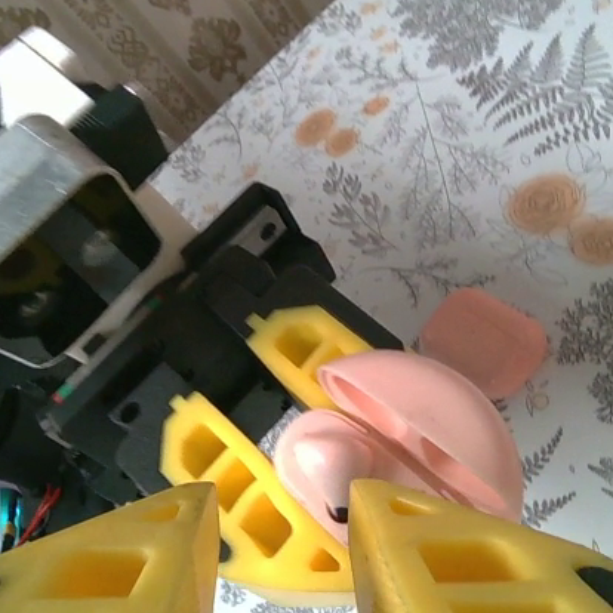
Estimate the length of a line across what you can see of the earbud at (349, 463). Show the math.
Actual size ≈ 1.3 cm
Endpoints: (314, 486), (370, 450)
Apparent size = √((370 − 314)² + (486 − 450)²) = 67 px
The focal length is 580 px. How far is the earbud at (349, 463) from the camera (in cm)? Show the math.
Distance = focal length × actual size ÷ apparent size = 580 × 1.3 ÷ 67 = 11.3 cm
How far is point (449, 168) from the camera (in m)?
0.38
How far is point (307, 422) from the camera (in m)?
0.13
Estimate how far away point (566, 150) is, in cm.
33.3
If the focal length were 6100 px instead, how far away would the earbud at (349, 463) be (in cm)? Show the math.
Distance = focal length × actual size ÷ apparent size = 6100 × 1.3 ÷ 67 = 118.4 cm
